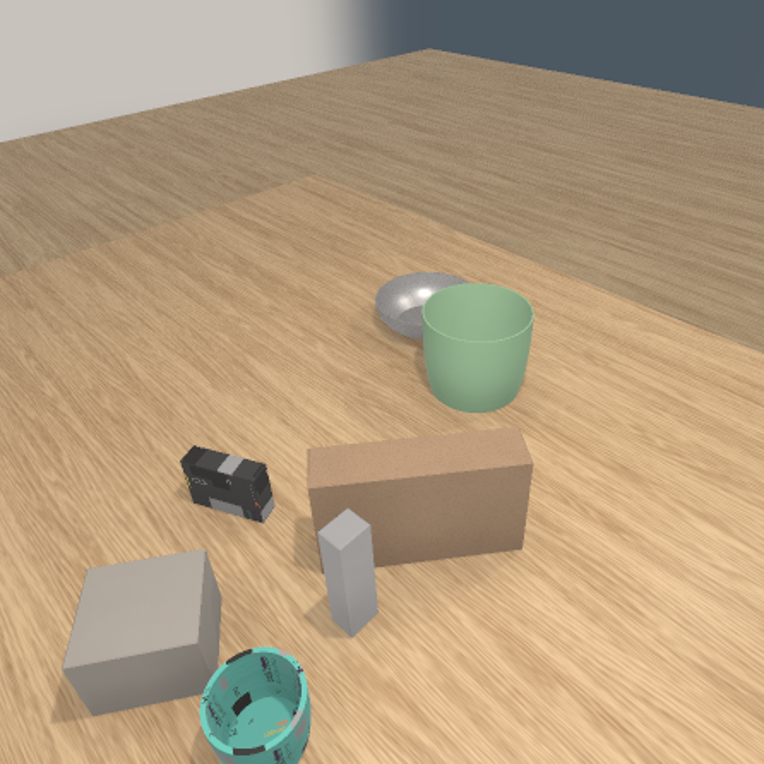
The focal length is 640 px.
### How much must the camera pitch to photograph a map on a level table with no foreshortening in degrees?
52

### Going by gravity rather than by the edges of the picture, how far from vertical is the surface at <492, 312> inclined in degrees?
2

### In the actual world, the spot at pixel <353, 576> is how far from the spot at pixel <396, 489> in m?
0.06

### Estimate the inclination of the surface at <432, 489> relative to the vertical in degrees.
0

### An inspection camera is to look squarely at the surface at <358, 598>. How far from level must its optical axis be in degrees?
0

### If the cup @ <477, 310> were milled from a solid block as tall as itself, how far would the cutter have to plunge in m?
0.07

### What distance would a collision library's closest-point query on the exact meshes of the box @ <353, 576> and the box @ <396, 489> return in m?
0.02

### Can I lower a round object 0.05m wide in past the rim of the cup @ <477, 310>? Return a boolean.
true

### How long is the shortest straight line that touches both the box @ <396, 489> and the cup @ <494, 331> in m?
0.10

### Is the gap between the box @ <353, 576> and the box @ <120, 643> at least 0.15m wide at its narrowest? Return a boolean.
false

